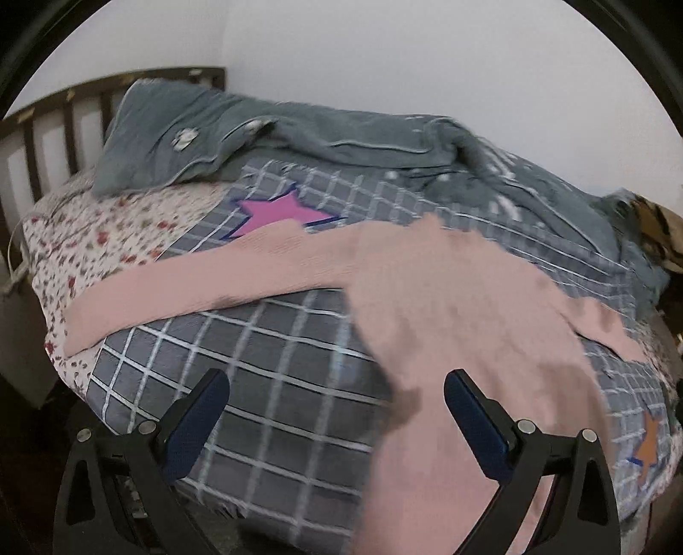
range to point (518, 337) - 25.7 cm
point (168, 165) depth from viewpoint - 44.8 cm
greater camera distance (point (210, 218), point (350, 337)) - point (210, 218)
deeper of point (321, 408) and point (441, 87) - point (441, 87)
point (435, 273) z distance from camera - 32.7 cm
